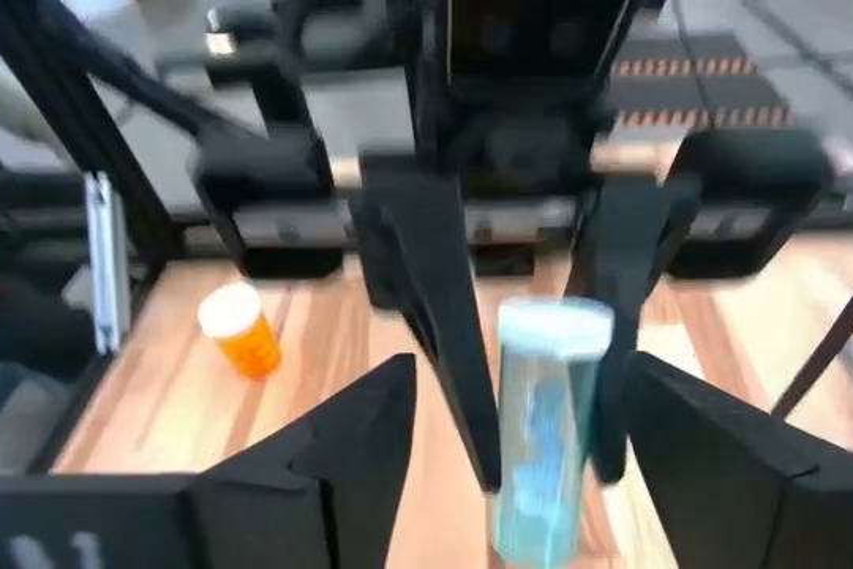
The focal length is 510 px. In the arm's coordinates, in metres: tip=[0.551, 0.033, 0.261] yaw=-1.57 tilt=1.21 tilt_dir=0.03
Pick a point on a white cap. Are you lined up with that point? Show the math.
White cap: pixel (559, 329)
Going straight down, the gripper lands at: (524, 373)
Error right in the picture: about 0.008 m
Error up in the picture: about 0.006 m
Picture right, in the arm's axes = (cos(yaw), sin(yaw)) = (cos(-1.57), sin(-1.57)) = (0.001, -1.000)
Picture up, in the arm's axes = (-sin(yaw), cos(yaw)) = (1.000, 0.001)
Move = error right * picture right + error up * picture up = 0.008 * (0.001, -1.000) + 0.006 * (1.000, 0.001) = (0.006, -0.008) m
New position = tip + move = (0.551, 0.033) + (0.006, -0.008) = (0.557, 0.025) m
Distance to move = sqrt(0.006^2 + (-0.008)^2) = 0.010 m
Lined up (within 0.02 m)? 0.010 < 0.02, so yes
